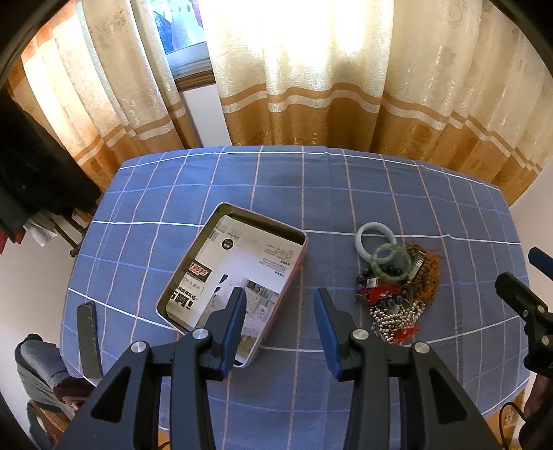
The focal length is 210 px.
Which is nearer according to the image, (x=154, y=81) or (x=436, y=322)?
(x=436, y=322)

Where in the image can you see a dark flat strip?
[88,339]

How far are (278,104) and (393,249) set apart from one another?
1.792ft

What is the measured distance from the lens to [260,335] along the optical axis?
0.231m

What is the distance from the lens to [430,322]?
0.252 metres

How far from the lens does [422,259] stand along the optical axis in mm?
278

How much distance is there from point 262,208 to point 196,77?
647mm

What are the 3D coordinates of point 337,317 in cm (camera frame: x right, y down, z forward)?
(2.6, 3.6, 8.8)

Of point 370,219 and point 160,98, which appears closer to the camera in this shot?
point 370,219

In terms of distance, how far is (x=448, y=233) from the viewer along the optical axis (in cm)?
31.4

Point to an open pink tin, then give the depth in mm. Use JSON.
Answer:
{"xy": [235, 277], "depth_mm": 312}

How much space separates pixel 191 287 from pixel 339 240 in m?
0.245

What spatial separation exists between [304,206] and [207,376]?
324 mm

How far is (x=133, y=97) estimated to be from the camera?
1.550 feet

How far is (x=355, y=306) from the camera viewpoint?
281mm

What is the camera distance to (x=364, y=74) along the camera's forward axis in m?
0.495

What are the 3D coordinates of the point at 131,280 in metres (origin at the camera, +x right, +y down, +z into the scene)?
(-0.270, 0.077, 0.317)

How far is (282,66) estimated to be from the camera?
47.0cm

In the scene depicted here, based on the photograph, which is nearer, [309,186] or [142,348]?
[142,348]
